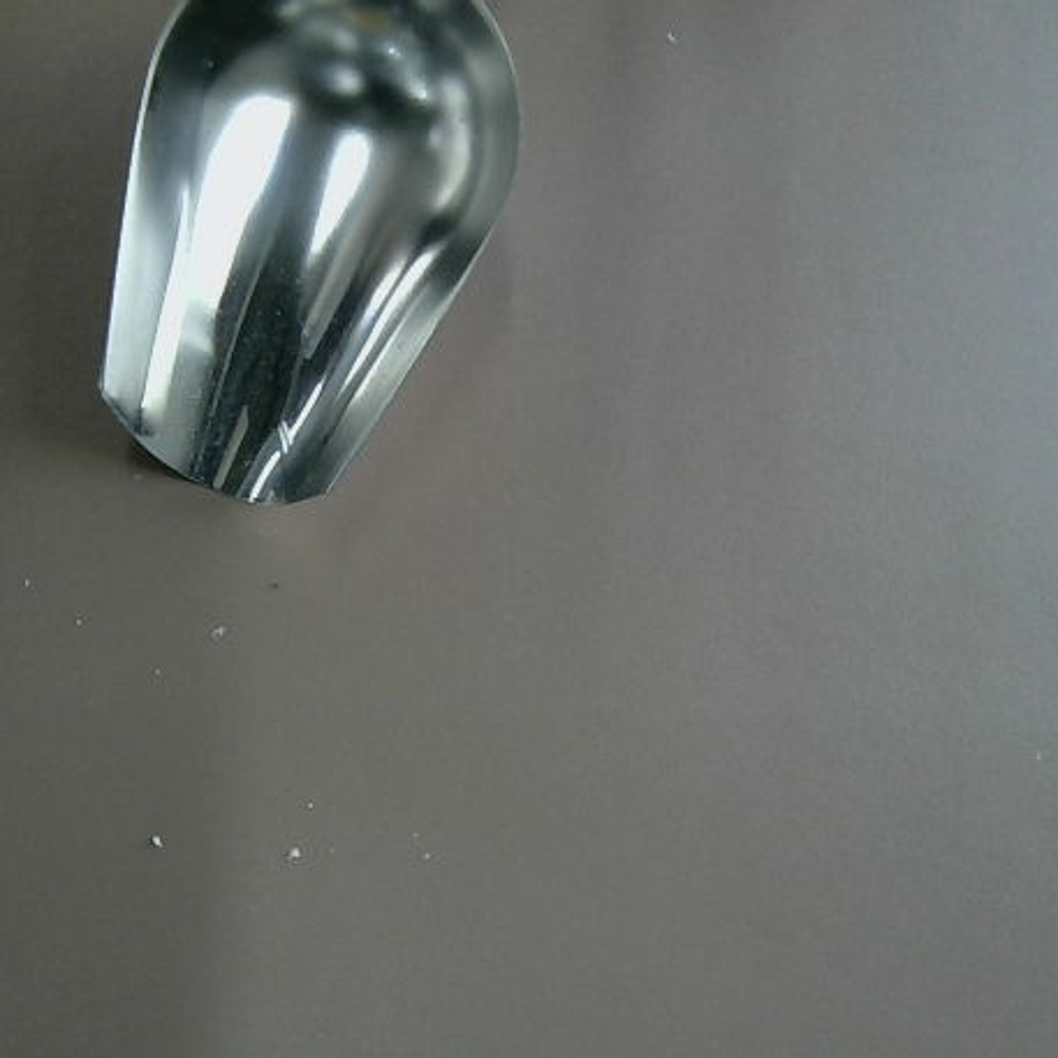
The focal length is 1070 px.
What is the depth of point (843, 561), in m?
0.316
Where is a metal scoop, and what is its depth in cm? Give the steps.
Pixel: (311, 232)
Edge pixels: (122, 220), (473, 266)
Size in the image = √((473 − 122)² + (266 − 220)²) = 354 px
Actual size ≈ 9.2 cm
Depth = focal length × actual size / size in the image = 1070 × 9.2 / 354 = 27.8 cm
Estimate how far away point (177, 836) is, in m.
0.307
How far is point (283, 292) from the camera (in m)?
0.288
